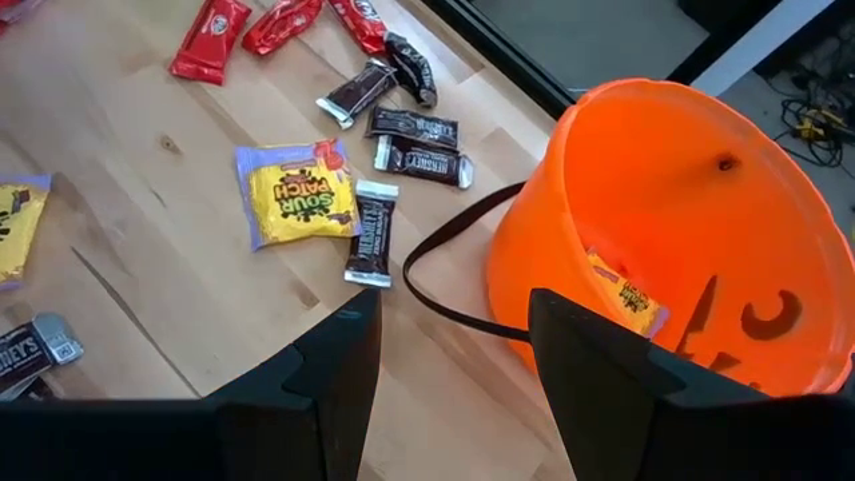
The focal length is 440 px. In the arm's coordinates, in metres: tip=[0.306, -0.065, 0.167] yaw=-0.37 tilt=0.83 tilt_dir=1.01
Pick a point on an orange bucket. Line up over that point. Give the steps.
Orange bucket: at (668, 229)
Spot straight below the gripper: (384, 393)
Offset right in the picture: about 0.197 m
Offset up in the picture: about 0.112 m
Picture right, in the arm's axes = (cos(yaw), sin(yaw)) = (cos(-0.37), sin(-0.37)) = (0.932, -0.362)
Picture up, in the arm's axes = (-sin(yaw), cos(yaw)) = (0.362, 0.932)
Move = offset right * picture right + offset up * picture up = 0.197 * (0.932, -0.362) + 0.112 * (0.362, 0.932) = (0.224, 0.033) m
Goal = tip + move = (0.306, -0.065) + (0.224, 0.033) = (0.530, -0.032) m
Distance to move = sqrt(0.224^2 + 0.033^2) = 0.226 m
Lined up already (within 0.02 m)? 0.226 >= 0.02, so no
